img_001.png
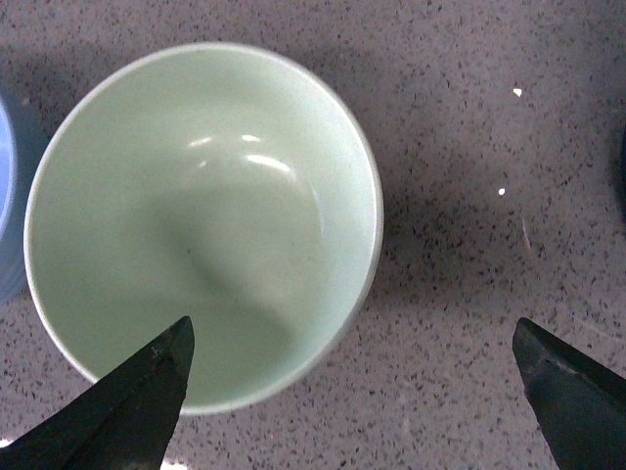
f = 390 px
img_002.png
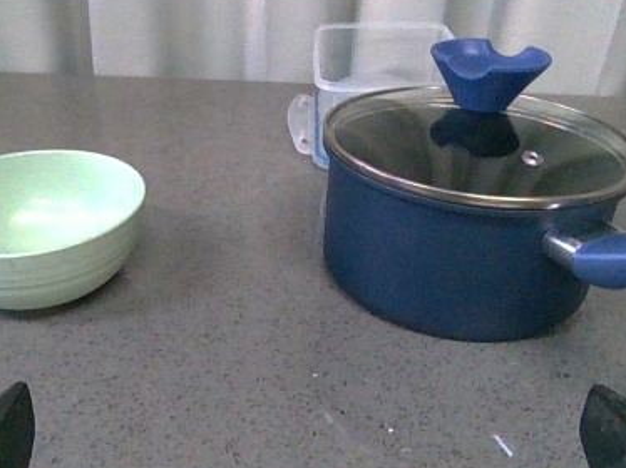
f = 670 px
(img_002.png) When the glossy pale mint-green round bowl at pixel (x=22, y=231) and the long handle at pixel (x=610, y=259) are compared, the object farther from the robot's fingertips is the glossy pale mint-green round bowl.
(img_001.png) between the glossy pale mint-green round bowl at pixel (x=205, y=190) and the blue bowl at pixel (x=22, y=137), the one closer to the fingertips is the glossy pale mint-green round bowl.
